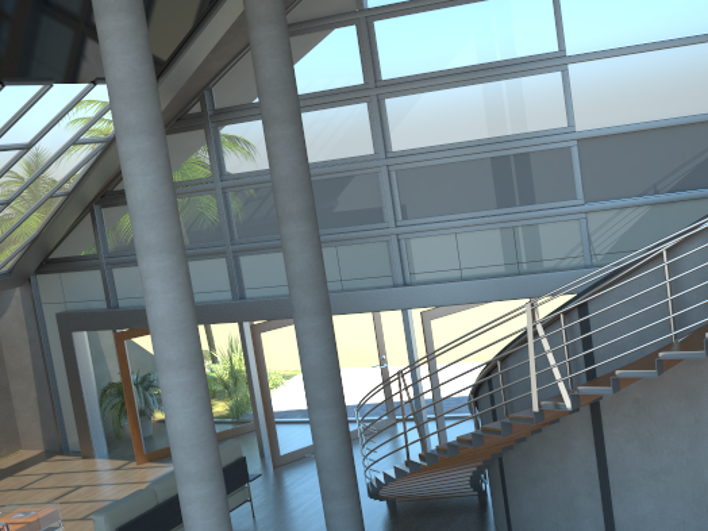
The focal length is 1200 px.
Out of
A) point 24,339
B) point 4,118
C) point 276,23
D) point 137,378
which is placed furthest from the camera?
point 24,339

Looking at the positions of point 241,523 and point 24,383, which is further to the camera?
point 24,383

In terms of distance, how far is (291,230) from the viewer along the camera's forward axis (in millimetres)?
11496

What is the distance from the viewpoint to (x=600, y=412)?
9900 mm

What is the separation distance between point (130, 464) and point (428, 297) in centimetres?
561

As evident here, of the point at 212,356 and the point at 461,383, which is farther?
the point at 212,356

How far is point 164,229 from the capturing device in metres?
9.40

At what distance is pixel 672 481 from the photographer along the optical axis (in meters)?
9.48

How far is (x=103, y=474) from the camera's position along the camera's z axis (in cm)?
1731

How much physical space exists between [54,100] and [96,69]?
596 millimetres

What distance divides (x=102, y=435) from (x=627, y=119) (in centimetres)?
946

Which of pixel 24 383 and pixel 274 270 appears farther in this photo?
pixel 24 383

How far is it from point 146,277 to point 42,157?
619 centimetres

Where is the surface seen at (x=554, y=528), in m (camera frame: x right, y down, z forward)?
(1.82, 2.39, 10.70)

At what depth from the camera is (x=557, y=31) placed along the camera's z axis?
1425cm

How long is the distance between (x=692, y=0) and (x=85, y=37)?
267 inches

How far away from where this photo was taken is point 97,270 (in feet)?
59.4

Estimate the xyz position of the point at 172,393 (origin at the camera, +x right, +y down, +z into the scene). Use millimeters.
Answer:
(-1431, 1016, 9512)

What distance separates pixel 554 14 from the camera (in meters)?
14.2

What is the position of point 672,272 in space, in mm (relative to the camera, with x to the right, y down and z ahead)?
(2467, 51, 9182)

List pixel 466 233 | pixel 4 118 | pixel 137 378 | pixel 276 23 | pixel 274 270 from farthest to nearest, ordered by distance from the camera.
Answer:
pixel 137 378 → pixel 274 270 → pixel 466 233 → pixel 4 118 → pixel 276 23

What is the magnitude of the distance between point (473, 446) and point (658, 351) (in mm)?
1635

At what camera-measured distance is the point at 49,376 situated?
19.2 metres
